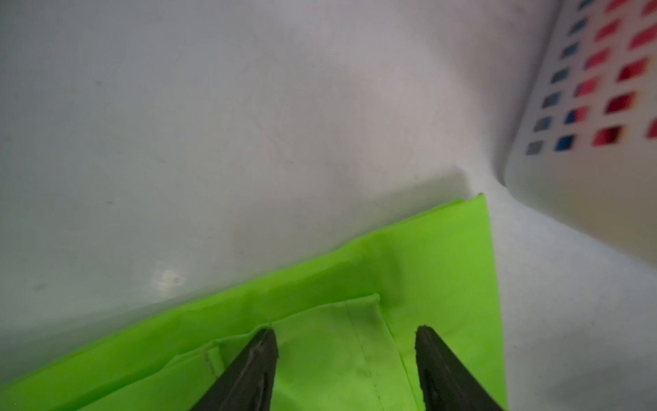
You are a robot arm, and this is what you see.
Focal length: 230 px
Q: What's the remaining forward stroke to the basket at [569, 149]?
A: 0.028 meters
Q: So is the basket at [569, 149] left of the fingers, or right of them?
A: right
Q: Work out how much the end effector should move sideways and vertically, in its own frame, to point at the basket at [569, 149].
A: right by 0.092 meters; up by 0.066 meters
